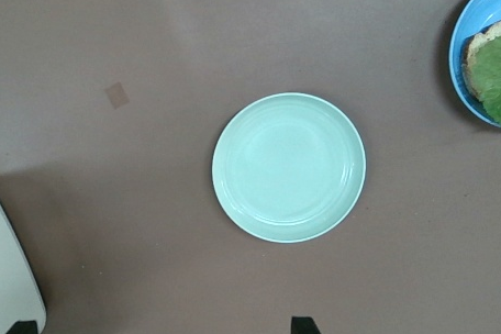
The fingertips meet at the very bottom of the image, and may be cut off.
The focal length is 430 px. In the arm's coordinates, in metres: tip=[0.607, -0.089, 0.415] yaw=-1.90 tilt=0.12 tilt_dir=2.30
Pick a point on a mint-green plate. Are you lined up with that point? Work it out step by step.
Mint-green plate: pixel (288, 167)
Where the gripper would land: (205, 152)
Gap right in the image ≈ 0.110 m
Gap up in the image ≈ -0.019 m
Image right, in the arm's axes = (cos(yaw), sin(yaw)) = (cos(-1.90), sin(-1.90)) = (-0.323, -0.946)
Image up, in the arm's axes = (-sin(yaw), cos(yaw)) = (0.946, -0.323)
Move = gap right × image right + gap up × image up = 0.110 × (-0.323, -0.946) + (-0.019) × (0.946, -0.323) = (-0.054, -0.098) m
New position = tip + move = (0.607, -0.089) + (-0.054, -0.098) = (0.553, -0.187) m
Length of the move = √((-0.054)² + (-0.098)²) = 0.112 m
Lined up (within 0.02 m)? 0.112 ≥ 0.02, so no
